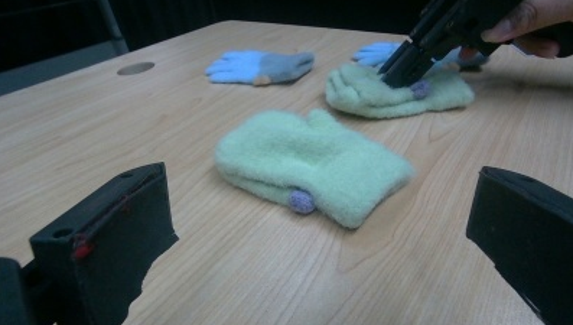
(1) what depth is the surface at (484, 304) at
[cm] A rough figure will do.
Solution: 13 cm
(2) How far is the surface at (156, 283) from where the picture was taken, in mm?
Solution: 151 mm
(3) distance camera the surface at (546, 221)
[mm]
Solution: 65 mm
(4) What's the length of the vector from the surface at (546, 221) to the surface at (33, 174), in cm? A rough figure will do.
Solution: 31 cm
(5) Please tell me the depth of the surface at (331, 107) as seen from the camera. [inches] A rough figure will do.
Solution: 11 in
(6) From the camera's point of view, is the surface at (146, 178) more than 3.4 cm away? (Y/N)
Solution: Y
